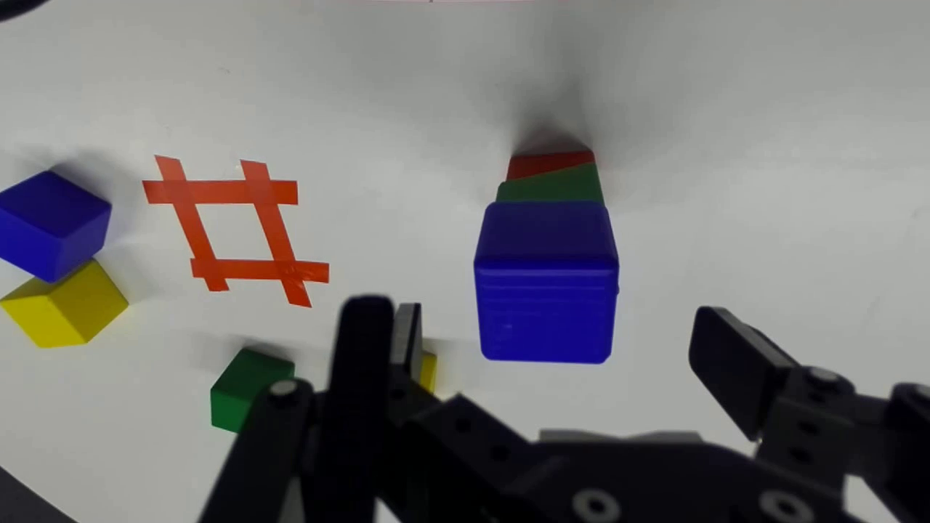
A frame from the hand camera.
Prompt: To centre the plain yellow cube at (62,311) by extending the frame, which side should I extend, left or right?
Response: Left.

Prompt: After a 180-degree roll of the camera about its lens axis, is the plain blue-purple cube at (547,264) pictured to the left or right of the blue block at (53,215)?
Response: Left.

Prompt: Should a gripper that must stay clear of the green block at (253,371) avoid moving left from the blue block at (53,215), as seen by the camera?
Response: No.

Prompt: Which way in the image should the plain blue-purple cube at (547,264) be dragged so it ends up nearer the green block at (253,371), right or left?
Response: Left.

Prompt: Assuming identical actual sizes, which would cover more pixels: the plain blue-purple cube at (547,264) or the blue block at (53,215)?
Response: The plain blue-purple cube.

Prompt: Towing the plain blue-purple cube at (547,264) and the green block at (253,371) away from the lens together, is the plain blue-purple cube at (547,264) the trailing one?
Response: Yes.

